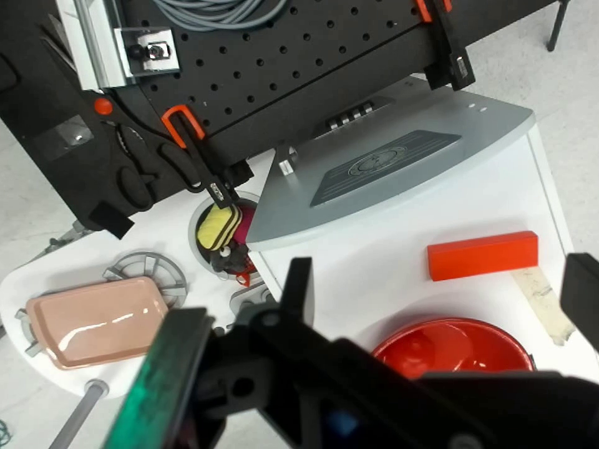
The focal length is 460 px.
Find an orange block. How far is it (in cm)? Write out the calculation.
Position in the image: (498, 253)
Edges: (428, 263), (537, 247)
Apparent size = √((537 − 428)² + (263 − 247)²) = 110 px
Physical size ≈ 9.3 cm
Depth = focal length × physical size ÷ apparent size = 460 × 9.3 ÷ 110 = 38.9 cm
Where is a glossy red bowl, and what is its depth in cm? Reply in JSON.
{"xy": [442, 345], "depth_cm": 41.4}
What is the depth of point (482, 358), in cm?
42.2
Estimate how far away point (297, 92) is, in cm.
46.0
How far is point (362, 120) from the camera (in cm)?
61.6
